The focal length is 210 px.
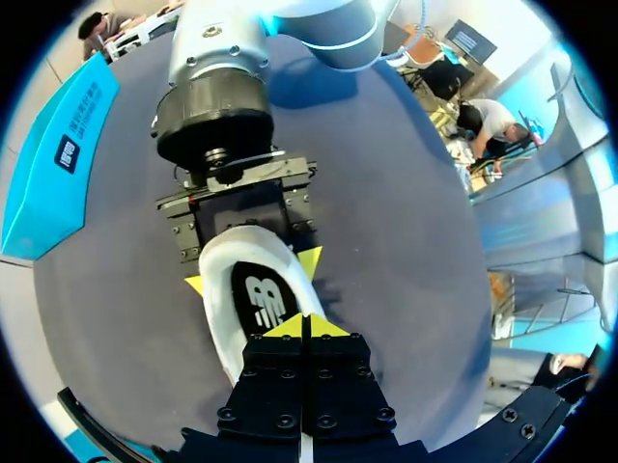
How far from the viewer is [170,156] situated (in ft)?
0.290

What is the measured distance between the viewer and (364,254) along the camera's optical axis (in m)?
0.229

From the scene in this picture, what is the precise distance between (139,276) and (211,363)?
135mm

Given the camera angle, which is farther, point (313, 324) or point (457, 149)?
point (457, 149)

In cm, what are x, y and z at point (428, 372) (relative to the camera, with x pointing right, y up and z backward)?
(17.9, -20.3, -21.2)

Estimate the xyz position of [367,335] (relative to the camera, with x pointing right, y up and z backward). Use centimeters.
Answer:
(7.0, -11.6, -21.2)

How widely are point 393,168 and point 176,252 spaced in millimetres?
299

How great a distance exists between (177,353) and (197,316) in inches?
2.39

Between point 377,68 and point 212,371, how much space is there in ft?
1.942

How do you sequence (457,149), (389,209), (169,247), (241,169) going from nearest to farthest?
(241,169) < (169,247) < (389,209) < (457,149)

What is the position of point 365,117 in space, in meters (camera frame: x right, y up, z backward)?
(0.090, 0.185, -0.271)

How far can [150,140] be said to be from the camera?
21.3 cm

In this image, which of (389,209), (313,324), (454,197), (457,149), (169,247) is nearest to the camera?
(313,324)

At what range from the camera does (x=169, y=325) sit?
0.588 ft

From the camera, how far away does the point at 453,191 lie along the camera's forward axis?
0.896 feet

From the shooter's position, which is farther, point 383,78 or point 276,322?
point 383,78

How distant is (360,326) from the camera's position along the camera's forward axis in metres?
0.213

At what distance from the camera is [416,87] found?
55.58 inches

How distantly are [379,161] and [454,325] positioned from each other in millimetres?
272

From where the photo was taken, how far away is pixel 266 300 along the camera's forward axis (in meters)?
0.171

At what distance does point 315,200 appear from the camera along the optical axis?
23.2 centimetres

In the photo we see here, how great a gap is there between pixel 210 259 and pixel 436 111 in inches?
87.99

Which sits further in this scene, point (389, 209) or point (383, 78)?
point (383, 78)
